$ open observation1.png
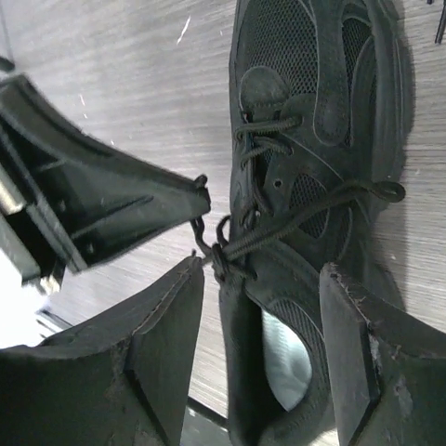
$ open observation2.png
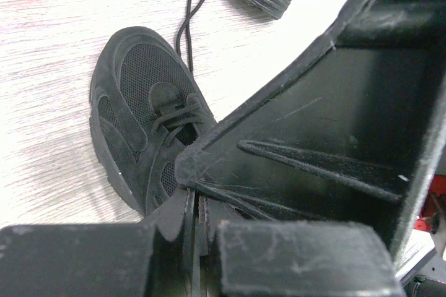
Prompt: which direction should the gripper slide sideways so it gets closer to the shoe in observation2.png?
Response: left

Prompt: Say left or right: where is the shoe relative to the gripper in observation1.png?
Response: right

